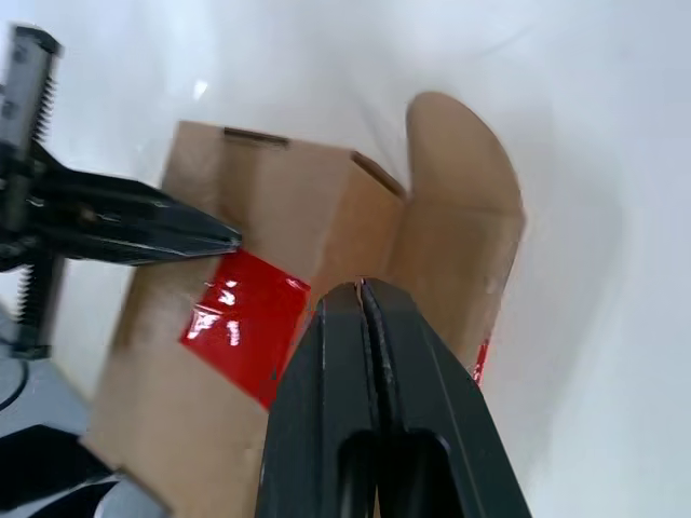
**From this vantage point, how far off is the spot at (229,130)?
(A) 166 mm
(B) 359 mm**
A

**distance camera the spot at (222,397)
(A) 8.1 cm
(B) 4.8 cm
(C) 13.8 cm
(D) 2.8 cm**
C

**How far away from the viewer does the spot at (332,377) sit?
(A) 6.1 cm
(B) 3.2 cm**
A

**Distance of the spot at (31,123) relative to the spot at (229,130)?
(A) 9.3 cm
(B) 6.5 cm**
B

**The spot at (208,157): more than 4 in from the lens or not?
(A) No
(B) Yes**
B

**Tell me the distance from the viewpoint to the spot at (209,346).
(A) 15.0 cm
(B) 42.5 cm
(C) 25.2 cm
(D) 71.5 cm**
A

